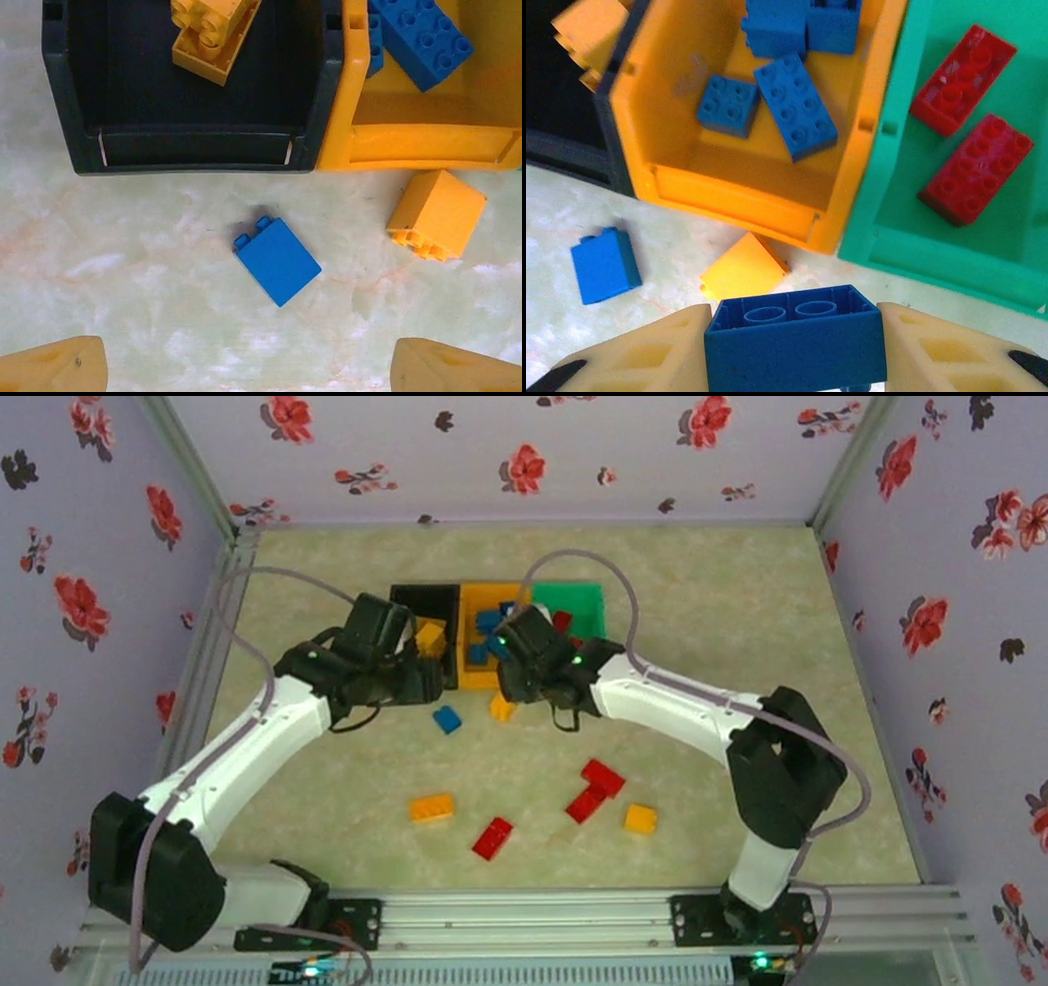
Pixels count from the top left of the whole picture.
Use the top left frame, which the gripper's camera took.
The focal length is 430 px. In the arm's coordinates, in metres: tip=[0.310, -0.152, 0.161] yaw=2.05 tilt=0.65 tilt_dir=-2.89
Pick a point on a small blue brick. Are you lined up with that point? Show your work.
Small blue brick: pixel (277, 261)
Going straight down, the gripper lands at: (205, 282)
Offset right in the image ≈ 0.038 m
Offset up in the image ≈ 0.012 m
Image right, in the arm's axes = (cos(yaw), sin(yaw)) = (cos(2.05), sin(2.05)) = (-0.461, 0.887)
Image up, in the arm's axes = (-sin(yaw), cos(yaw)) = (-0.887, -0.461)
Move = offset right × image right + offset up × image up = 0.038 × (-0.461, 0.887) + 0.012 × (-0.887, -0.461) = (-0.028, 0.028) m
Target = tip + move = (0.310, -0.152) + (-0.028, 0.028) = (0.282, -0.124) m
Distance to move = √((-0.028)² + 0.028²) = 0.040 m
Lined up (within 0.02 m)? 0.040 ≥ 0.02, so no
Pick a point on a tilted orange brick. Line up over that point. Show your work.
Tilted orange brick: pixel (435, 215)
Going straight down, the gripper lands at: (205, 282)
Offset right in the image ≈ 0.122 m
Offset up in the image ≈ 0.037 m
Image right, in the arm's axes = (cos(yaw), sin(yaw)) = (cos(2.05), sin(2.05)) = (-0.461, 0.887)
Image up, in the arm's axes = (-sin(yaw), cos(yaw)) = (-0.887, -0.461)
Move = offset right × image right + offset up × image up = 0.122 × (-0.461, 0.887) + 0.037 × (-0.887, -0.461) = (-0.089, 0.091) m
Target = tip + move = (0.310, -0.152) + (-0.089, 0.091) = (0.221, -0.061) m
Distance to move = √((-0.089)² + 0.091²) = 0.127 m
Lined up already (within 0.02 m)? 0.127 ≥ 0.02, so no
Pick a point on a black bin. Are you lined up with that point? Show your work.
Black bin: pixel (60, 69)
Going straight down, the gripper lands at: (205, 282)
Offset right in the image ≈ -0.064 m
Offset up in the image ≈ 0.087 m
Image right, in the arm's axes = (cos(yaw), sin(yaw)) = (cos(2.05), sin(2.05)) = (-0.461, 0.887)
Image up, in the arm's axes = (-sin(yaw), cos(yaw)) = (-0.887, -0.461)
Move = offset right × image right + offset up × image up = -0.064 × (-0.461, 0.887) + 0.087 × (-0.887, -0.461) = (-0.048, -0.097) m
Target = tip + move = (0.310, -0.152) + (-0.048, -0.097) = (0.262, -0.249) m
Distance to move = √((-0.048)² + (-0.097)²) = 0.108 m
Lined up (within 0.02 m)? 0.108 ≥ 0.02, so no
